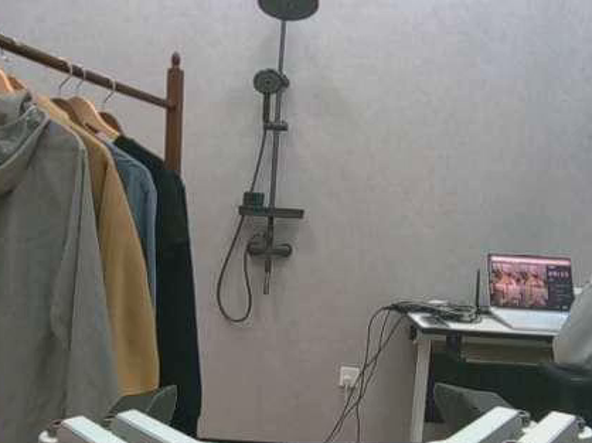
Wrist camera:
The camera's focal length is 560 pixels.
Operator: camera to the spot at pixel column 567, row 108 distance pls
I need it in m. No need to be exact.
Robot: About 2.5 meters from the camera.
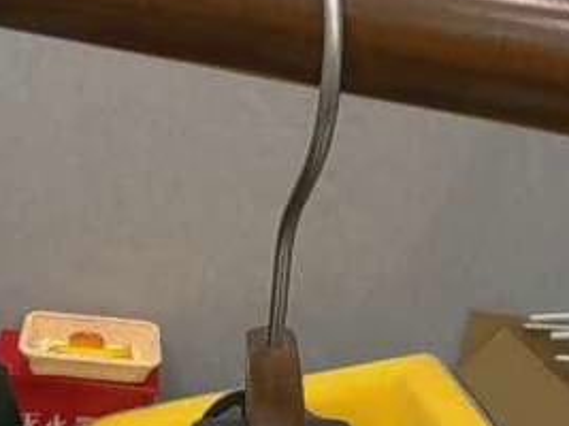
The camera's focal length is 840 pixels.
Operator: camera to the spot at pixel column 64, row 60 distance pls
I need it in m. No need to be exact.
Robot: About 1.1 meters from the camera.
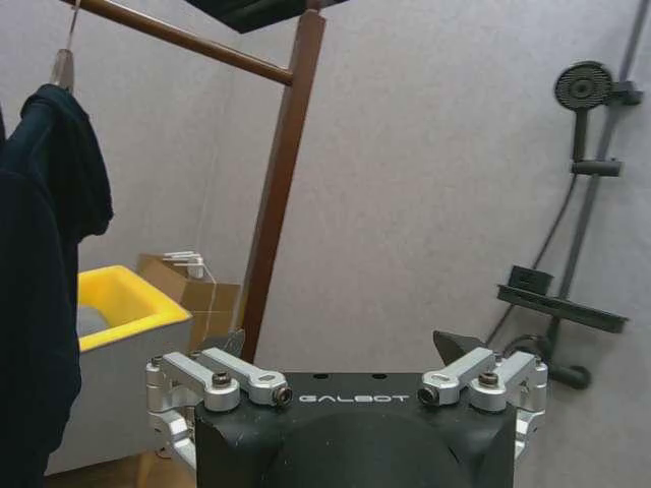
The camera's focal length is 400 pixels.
Operator: camera to the spot at pixel column 176, row 59 distance pls
I need it in m. No need to be exact.
Robot: About 2.2 meters from the camera.
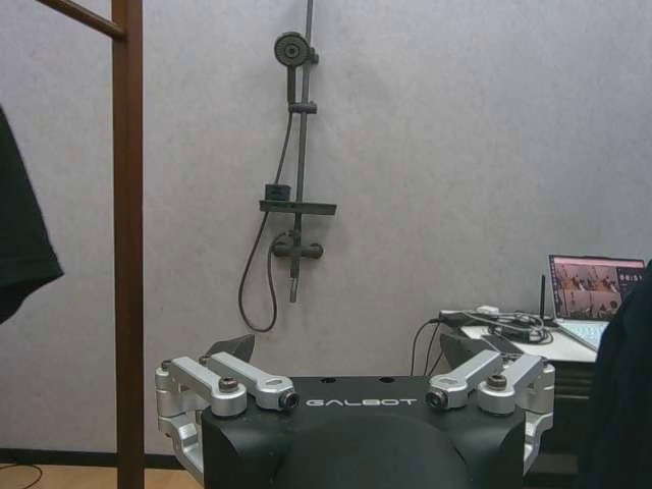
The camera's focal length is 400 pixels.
Operator: camera to the spot at pixel column 309, row 251 distance pls
I need it in m. No need to be exact.
Robot: About 1.5 meters from the camera.
